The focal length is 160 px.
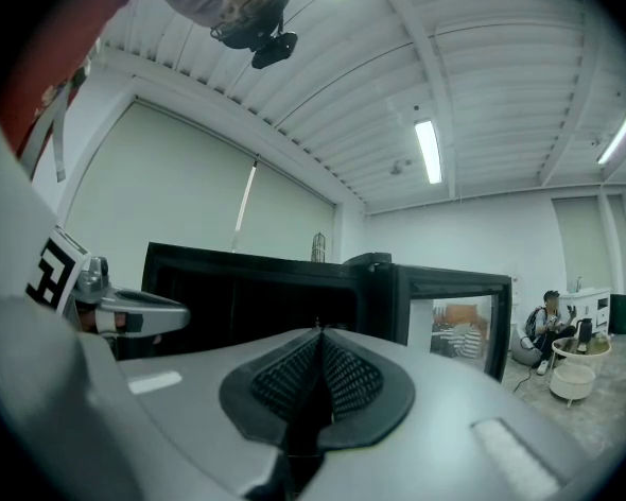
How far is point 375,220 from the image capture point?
366.9 cm

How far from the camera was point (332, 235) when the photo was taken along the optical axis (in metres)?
3.196

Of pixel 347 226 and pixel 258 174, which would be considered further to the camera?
pixel 347 226

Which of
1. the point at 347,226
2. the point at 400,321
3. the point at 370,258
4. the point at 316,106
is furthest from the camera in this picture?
the point at 347,226

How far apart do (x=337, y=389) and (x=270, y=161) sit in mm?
2643

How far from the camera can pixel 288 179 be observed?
245.9 centimetres

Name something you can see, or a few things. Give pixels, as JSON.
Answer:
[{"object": "fridge", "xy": [245, 291]}]

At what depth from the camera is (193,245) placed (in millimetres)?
1506

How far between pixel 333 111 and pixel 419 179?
79.18 inches

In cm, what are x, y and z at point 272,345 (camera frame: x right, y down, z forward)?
(-2.4, 5.4, 8.3)

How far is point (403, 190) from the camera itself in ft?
9.676

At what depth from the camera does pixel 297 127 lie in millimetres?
1866

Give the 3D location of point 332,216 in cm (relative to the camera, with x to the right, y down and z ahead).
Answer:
(40.4, -71.9, 326.2)

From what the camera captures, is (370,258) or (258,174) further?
(258,174)

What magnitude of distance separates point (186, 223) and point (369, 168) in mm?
2796

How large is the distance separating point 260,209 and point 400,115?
2149 millimetres

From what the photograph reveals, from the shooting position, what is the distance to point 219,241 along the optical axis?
1.713m

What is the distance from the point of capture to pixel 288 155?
2090 mm
